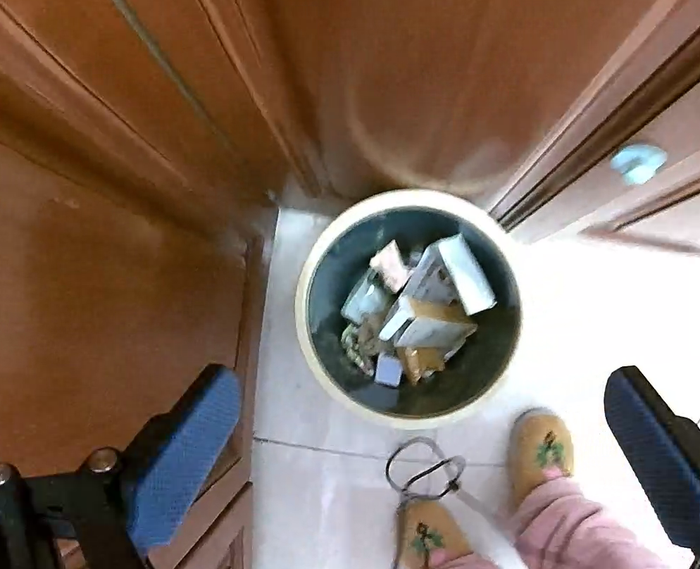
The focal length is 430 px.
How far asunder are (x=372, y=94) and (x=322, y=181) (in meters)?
0.14

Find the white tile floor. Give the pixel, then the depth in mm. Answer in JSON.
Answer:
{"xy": [630, 304], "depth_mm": 558}

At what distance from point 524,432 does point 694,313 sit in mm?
351

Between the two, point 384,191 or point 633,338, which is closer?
point 384,191

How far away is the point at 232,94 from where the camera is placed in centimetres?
19.9

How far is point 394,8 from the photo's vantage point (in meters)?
0.12

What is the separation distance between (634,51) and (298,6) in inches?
4.70

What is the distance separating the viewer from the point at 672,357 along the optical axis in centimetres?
54.7

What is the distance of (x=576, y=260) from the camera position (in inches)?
21.95

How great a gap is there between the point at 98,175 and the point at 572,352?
606mm

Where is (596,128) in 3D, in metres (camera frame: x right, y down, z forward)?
(0.112, -0.071, 0.166)

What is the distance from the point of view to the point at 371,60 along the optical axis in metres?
0.16

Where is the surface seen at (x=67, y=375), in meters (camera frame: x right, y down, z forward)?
(-0.147, 0.049, 0.186)

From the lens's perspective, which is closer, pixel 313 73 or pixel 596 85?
pixel 596 85

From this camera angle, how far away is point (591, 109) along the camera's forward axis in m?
0.15

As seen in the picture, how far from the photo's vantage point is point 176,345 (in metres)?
0.32

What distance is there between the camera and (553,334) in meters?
0.57
